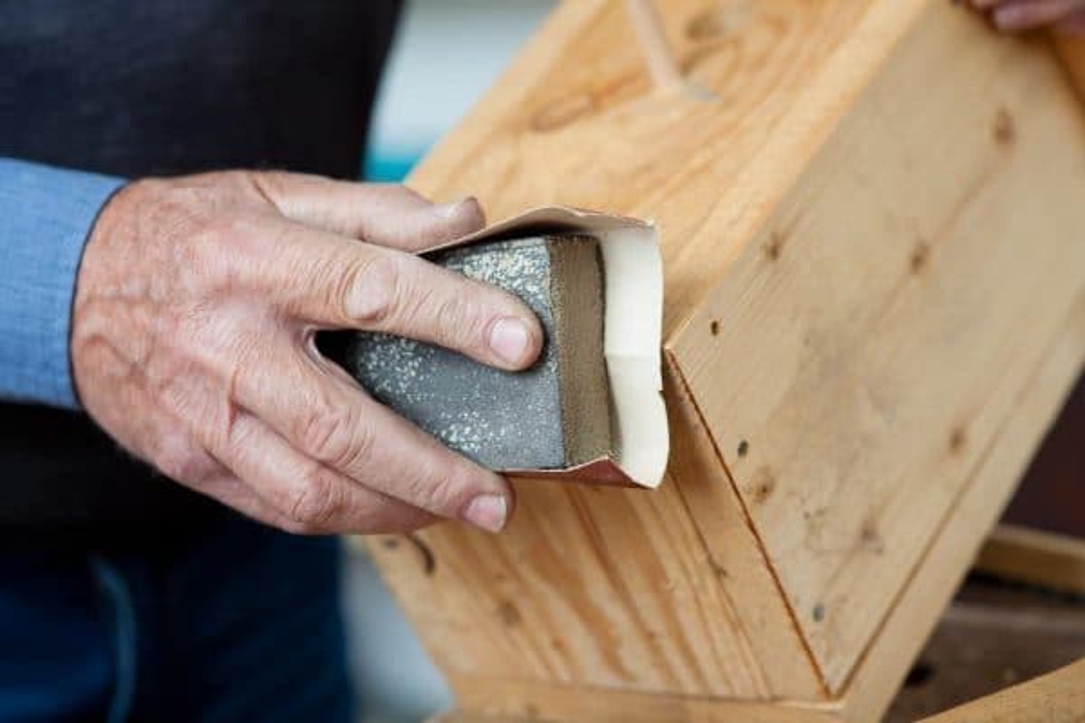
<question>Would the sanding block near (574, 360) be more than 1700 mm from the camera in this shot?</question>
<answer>nope</answer>
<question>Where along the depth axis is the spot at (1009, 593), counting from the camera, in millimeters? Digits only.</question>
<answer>1055</answer>
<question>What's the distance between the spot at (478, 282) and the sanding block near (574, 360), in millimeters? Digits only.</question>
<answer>41</answer>
